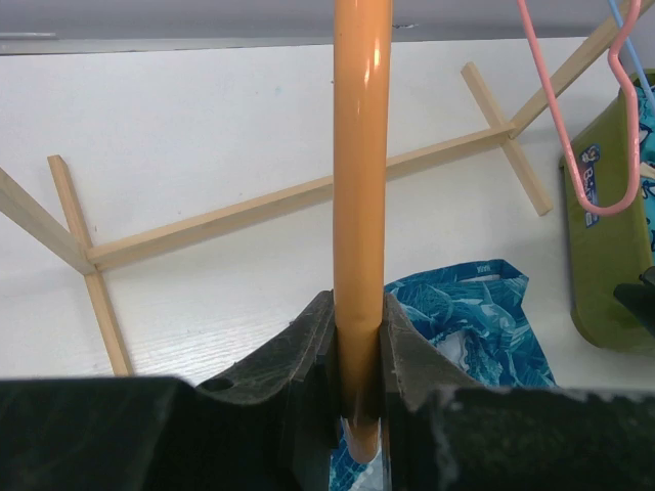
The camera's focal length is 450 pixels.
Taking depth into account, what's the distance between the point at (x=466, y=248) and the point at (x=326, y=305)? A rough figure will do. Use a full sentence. A straight line from the point at (x=466, y=248) to the point at (x=326, y=305) would be 52 cm long.
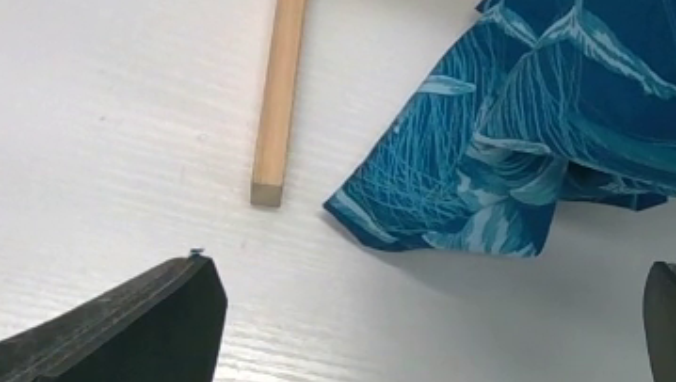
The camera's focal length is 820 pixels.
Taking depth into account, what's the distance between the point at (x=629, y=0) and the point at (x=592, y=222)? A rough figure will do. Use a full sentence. A straight line from the point at (x=629, y=0) to the point at (x=592, y=222) would be 21 cm long.
